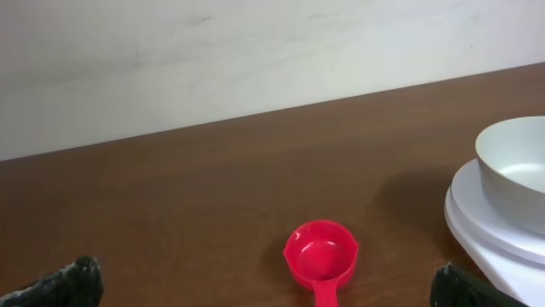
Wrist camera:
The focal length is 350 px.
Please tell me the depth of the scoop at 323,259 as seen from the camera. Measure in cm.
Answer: 30.1cm
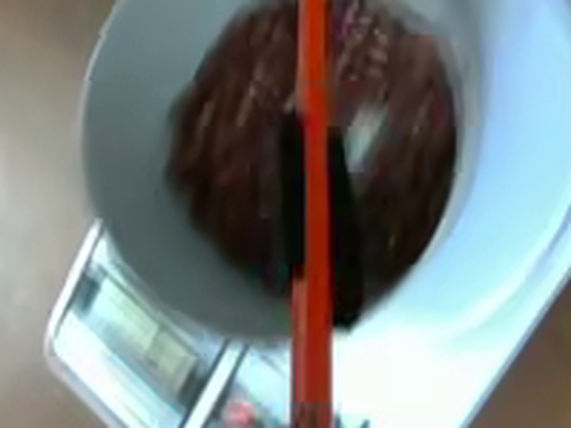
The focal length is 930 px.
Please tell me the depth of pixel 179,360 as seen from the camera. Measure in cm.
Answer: 34.2cm
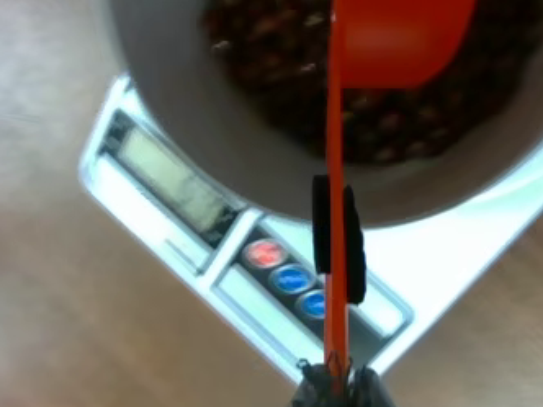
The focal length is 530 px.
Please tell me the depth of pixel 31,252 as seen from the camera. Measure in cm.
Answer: 29.1cm
